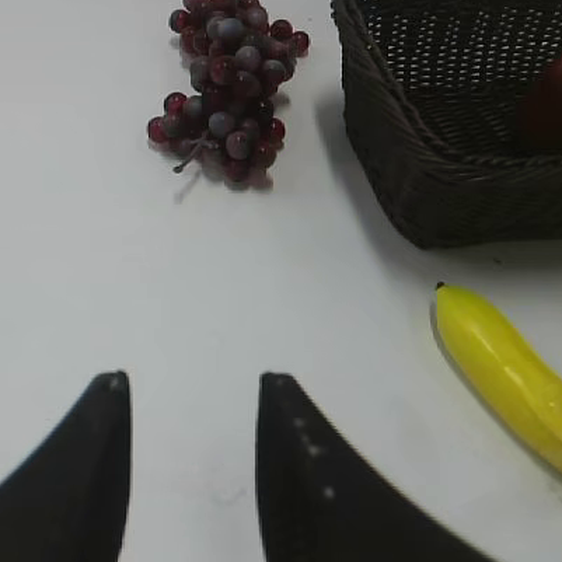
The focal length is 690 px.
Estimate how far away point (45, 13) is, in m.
0.57
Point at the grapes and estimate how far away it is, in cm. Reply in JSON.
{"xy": [224, 80], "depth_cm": 44.6}
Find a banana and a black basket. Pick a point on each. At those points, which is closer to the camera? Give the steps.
Banana: at (530, 388), depth ≈ 35.2 cm
Black basket: at (390, 108), depth ≈ 39.4 cm
Compare the depths: 35.2 < 39.4
Answer: banana
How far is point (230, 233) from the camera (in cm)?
43.7
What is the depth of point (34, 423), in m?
0.34
